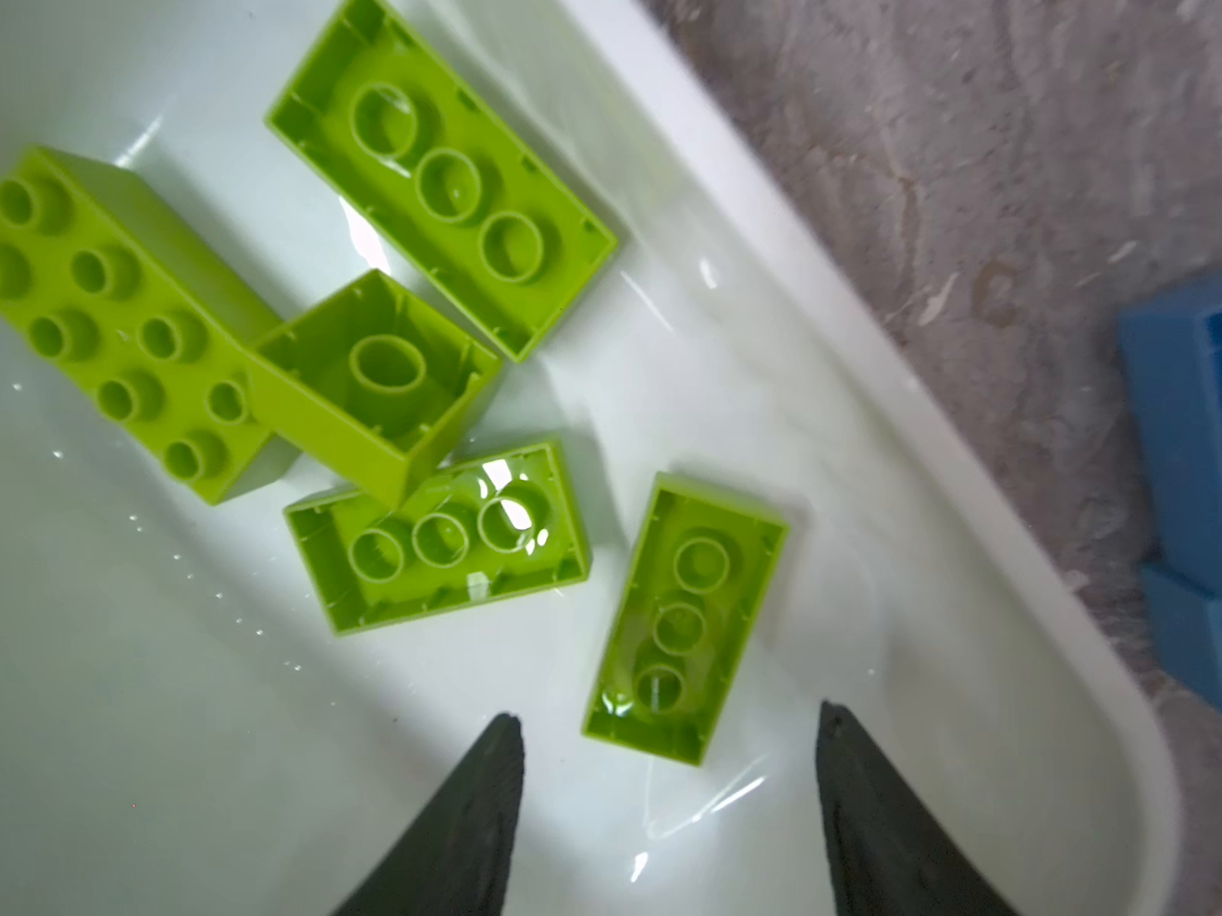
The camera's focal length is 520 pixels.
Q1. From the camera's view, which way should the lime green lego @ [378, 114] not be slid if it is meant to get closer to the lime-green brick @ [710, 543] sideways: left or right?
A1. Left.

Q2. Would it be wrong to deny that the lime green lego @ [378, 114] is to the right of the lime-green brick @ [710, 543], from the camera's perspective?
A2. No.

